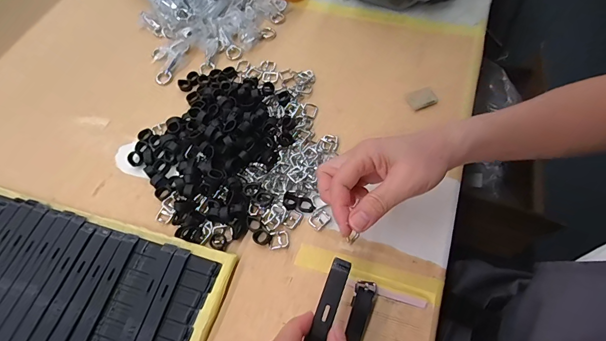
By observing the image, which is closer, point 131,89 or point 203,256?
point 203,256

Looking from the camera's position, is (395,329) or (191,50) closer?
(395,329)

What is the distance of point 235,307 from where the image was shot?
358 millimetres

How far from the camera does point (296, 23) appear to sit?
1.834ft

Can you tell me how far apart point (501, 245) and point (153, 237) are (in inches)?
38.37

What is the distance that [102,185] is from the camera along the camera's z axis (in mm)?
446

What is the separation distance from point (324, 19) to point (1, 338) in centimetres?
54.9

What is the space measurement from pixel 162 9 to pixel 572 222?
1.007 m

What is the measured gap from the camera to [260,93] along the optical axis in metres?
0.477

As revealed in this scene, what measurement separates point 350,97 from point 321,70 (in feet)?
0.215

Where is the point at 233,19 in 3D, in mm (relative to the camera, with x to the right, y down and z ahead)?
(-104, -228, 542)

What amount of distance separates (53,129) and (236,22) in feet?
0.954

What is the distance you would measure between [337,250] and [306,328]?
11.6 centimetres

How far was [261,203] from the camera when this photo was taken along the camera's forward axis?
1.338 feet

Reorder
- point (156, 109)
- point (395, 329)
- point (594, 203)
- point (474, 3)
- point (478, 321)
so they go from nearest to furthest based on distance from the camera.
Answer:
1. point (395, 329)
2. point (478, 321)
3. point (156, 109)
4. point (474, 3)
5. point (594, 203)

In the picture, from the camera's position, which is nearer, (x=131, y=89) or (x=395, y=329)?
(x=395, y=329)

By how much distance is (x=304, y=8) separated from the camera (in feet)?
1.878

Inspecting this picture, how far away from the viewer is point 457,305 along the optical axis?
0.424 m

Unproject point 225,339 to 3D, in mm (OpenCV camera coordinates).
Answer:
(-74, 160, 345)

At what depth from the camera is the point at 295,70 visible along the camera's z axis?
50.9 centimetres

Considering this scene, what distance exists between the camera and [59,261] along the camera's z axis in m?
0.385

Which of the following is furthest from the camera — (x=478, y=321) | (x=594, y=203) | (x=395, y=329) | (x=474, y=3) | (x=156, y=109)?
(x=594, y=203)

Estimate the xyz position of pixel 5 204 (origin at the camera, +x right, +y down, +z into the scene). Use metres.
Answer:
(-0.340, 0.039, 0.424)
